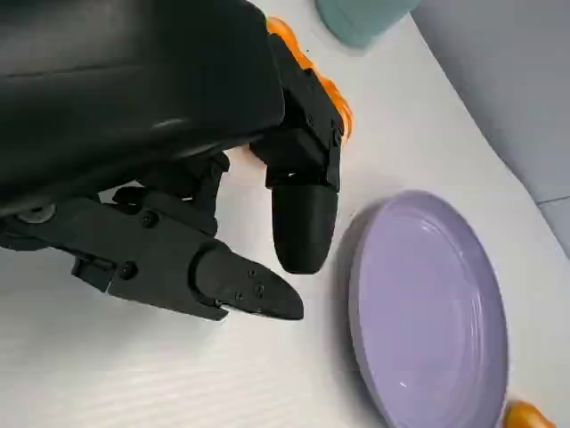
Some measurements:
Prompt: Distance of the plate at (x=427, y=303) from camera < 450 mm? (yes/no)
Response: Yes.

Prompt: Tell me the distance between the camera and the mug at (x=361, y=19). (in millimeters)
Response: ~287 mm.

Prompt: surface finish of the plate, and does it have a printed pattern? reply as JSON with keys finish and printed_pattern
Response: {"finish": "smooth, glossy", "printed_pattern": false}

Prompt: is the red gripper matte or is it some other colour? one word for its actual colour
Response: Black

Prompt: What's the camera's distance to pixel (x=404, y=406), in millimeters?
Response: ~245 mm.

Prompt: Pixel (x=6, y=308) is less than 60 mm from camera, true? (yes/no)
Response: No.

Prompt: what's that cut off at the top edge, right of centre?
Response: It's a pale green cup or similar container.

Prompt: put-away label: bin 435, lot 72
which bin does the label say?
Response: Bin 435

